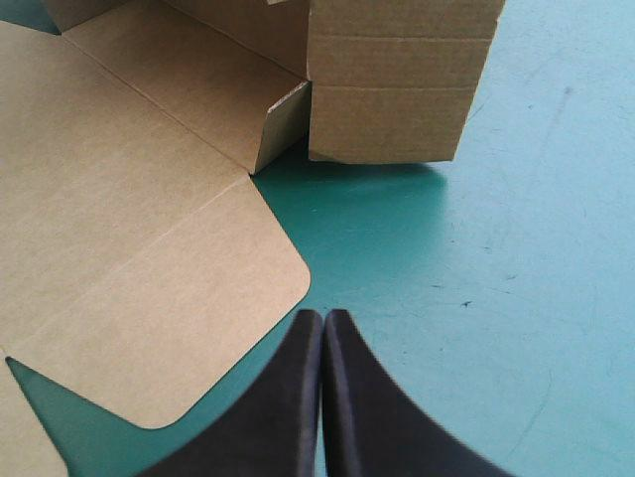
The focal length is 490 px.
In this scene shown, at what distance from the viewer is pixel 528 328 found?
0.27 meters

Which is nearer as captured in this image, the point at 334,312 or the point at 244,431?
the point at 244,431

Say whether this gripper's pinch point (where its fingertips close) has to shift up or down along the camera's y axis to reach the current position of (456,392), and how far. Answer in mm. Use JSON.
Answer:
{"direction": "down", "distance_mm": 58}

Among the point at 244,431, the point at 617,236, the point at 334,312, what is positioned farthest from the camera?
the point at 617,236

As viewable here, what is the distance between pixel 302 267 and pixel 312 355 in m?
0.20

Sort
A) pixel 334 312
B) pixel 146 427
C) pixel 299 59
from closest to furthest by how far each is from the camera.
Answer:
1. pixel 334 312
2. pixel 146 427
3. pixel 299 59

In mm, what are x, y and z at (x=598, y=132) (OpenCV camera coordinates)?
(205, -60, 359)

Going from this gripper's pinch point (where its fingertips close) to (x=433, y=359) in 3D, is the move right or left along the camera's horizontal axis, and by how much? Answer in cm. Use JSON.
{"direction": "right", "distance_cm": 6.1}

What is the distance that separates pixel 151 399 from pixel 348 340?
0.628ft

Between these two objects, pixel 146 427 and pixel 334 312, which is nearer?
pixel 334 312

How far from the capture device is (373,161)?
13.00 inches

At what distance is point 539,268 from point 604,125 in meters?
0.14

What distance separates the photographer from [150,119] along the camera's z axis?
0.38 m

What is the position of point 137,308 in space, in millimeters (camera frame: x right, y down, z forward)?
(-103, 54, 285)

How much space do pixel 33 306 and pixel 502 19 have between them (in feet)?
1.44

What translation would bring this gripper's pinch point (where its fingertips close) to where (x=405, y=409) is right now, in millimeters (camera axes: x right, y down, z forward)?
(13, -2, -45)

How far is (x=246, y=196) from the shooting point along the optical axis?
0.33m

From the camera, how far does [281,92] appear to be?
1.302ft

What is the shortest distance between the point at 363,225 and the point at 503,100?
0.16m

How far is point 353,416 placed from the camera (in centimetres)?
7.5

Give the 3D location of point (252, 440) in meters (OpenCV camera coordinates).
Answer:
(-0.009, 0.031, 0.067)

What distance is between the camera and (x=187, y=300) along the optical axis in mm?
287

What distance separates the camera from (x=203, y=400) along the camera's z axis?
25.4 cm

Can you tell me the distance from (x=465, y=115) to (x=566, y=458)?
0.623 feet

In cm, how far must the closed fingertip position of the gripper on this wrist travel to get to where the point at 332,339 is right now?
2.2

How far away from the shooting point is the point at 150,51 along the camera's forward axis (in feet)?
1.43

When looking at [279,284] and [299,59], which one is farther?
[299,59]
